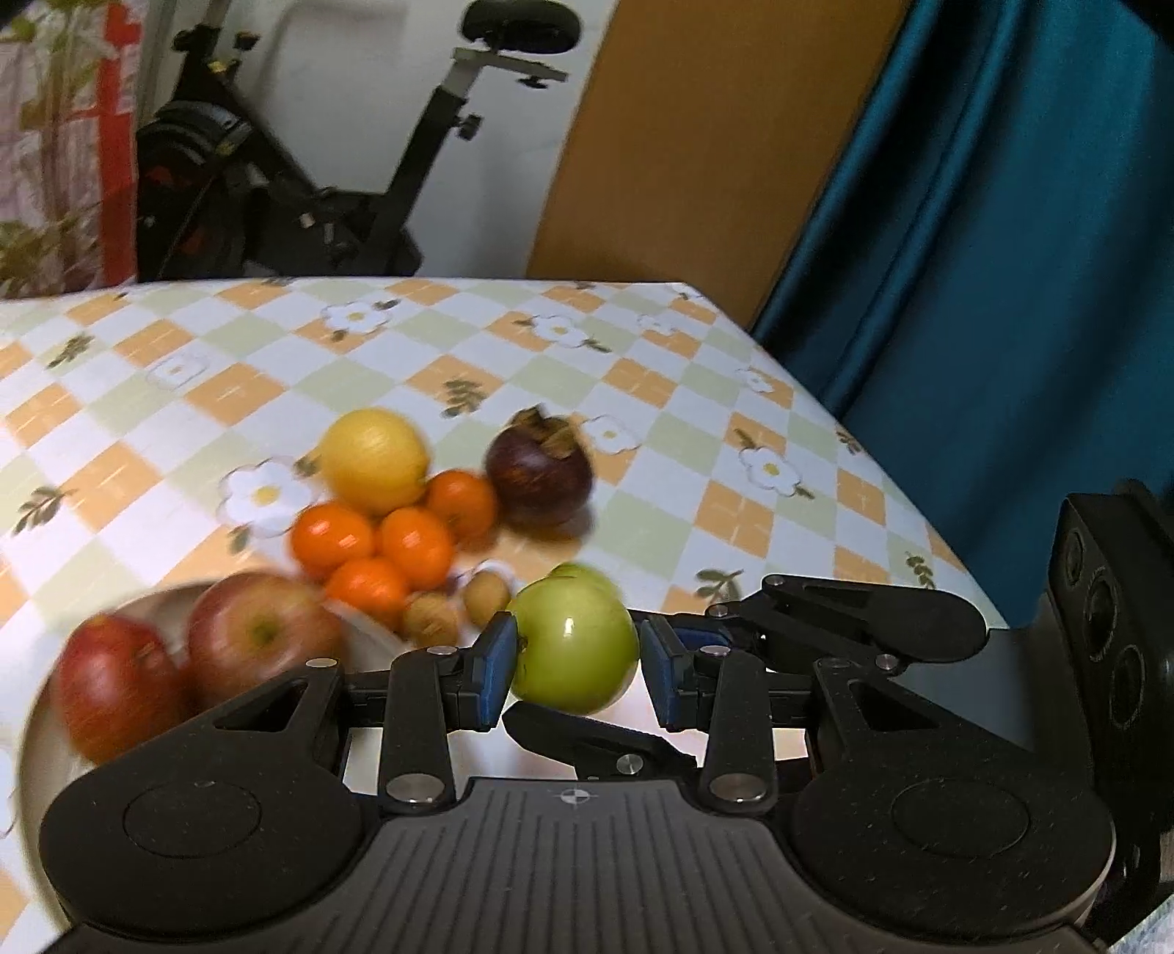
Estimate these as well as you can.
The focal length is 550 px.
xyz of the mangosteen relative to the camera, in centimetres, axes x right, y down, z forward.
[-1.8, -1.5, 27.8]
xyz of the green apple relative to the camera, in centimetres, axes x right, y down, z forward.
[-0.1, 4.2, 14.7]
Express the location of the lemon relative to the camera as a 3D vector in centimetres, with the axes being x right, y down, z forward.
[-9.5, -1.7, 24.8]
